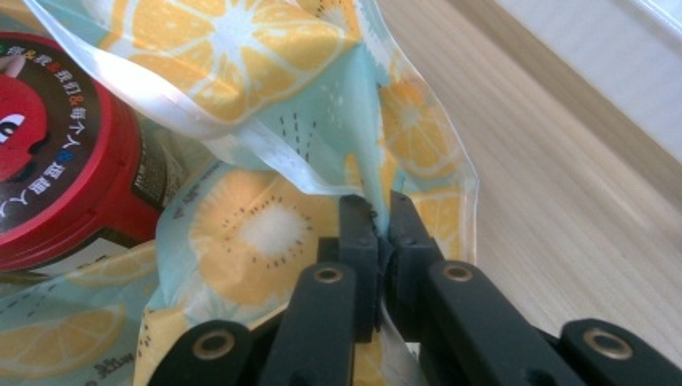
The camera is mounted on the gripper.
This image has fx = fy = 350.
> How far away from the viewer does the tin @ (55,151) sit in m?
0.086 meters
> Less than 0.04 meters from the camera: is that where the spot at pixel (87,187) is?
no
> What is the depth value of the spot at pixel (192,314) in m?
0.080 meters
